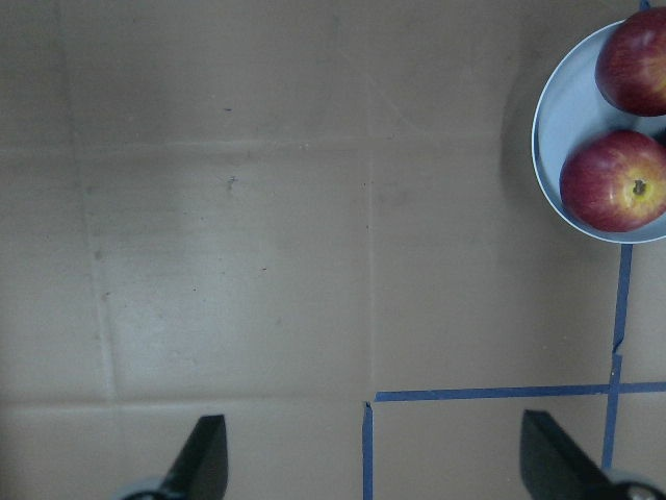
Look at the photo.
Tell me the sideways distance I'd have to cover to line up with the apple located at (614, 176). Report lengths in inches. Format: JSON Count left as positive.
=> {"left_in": -7.6}
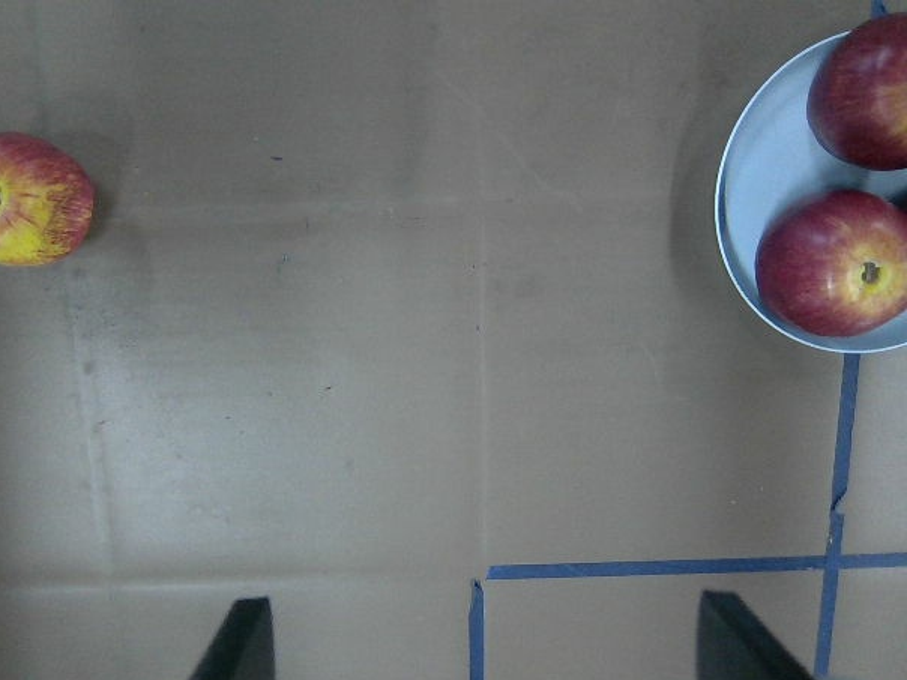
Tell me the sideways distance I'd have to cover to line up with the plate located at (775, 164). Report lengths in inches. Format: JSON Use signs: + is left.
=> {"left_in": -7.4}
